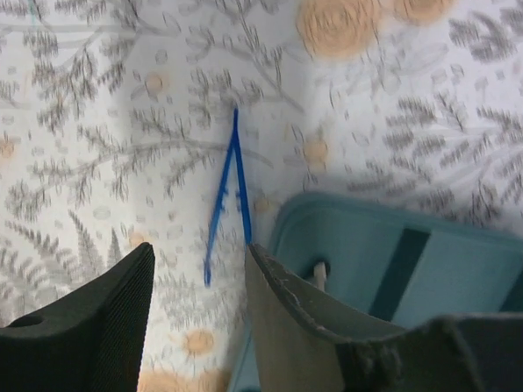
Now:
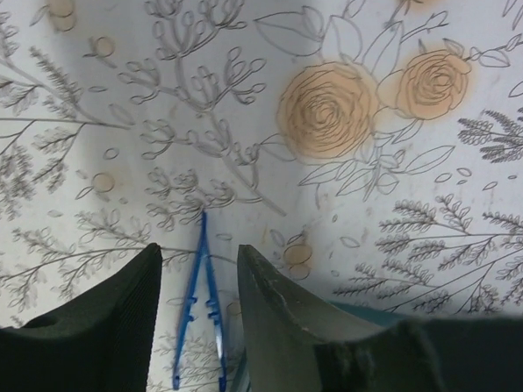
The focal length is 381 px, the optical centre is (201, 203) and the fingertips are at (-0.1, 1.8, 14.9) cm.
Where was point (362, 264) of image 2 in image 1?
[372, 160]
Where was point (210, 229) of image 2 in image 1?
[241, 126]
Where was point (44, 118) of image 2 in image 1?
[110, 27]
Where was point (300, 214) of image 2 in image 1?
[316, 111]
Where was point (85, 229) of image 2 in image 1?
[136, 127]
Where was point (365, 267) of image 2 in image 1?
[374, 162]
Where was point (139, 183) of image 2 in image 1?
[183, 84]
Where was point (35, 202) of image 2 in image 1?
[97, 102]
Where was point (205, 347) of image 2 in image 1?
[234, 245]
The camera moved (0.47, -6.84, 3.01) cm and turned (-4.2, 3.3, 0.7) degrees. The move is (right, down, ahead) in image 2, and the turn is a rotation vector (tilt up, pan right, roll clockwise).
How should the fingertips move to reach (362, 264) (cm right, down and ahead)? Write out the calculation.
Match in image 1: (372, 160)
Lens distortion: small
With the camera's turn undone = (372, 160) rotated by (4.2, -3.3, -0.7) degrees = (347, 131)
Parallax in y = 131 - 264 = -133 px
Pixels from centre = 131 - 203 = -72 px
Depth = (focal length × move down - pixels from centre × move ahead) / parallax = (381 × (-6.84) - (-72) × 3.01) / (-133) = (-2606.04 - (-216.72)) / (-133) = -2389.32 / (-133) = 18.0 cm
Right of the camera = (x - centre x) × depth / focal length = (362 - 201) × 18.0 / 381 = 7.6 cm
Down from the camera = (y - centre y) × depth / focal length = (264 - 203) × 18.0 / 381 = 2.9 cm
Offset = (right, down, depth) - fingertips = (7.6, 2.9, 18.0) - (-0.1, 1.8, 14.9) = (7.7, 1.1, 3.1) cm
Between the fingers? no
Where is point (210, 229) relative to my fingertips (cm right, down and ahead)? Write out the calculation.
Match in image 1: (241, 126)
Lens distortion: small
With the camera's turn undone = (241, 126) rotated by (4.2, -3.3, -0.7) degrees = (218, 96)
Parallax in y = 96 - 229 = -133 px
Pixels from centre = 96 - 203 = -107 px
Depth = (focal length × move down - pixels from centre × move ahead) / parallax = (381 × (-6.84) - (-107) × 3.01) / (-133) = (-2606.04 - (-322.07)) / (-133) = -2283.97 / (-133) = 17.2 cm
Right of the camera = (x - centre x) × depth / focal length = (210 - 201) × 17.2 / 381 = 0.4 cm
Down from the camera = (y - centre y) × depth / focal length = (229 - 203) × 17.2 / 381 = 1.2 cm
Offset = (right, down, depth) - fingertips = (0.4, 1.2, 17.2) - (-0.1, 1.8, 14.9) = (0.5, -0.6, 2.3) cm
Between the fingers? no
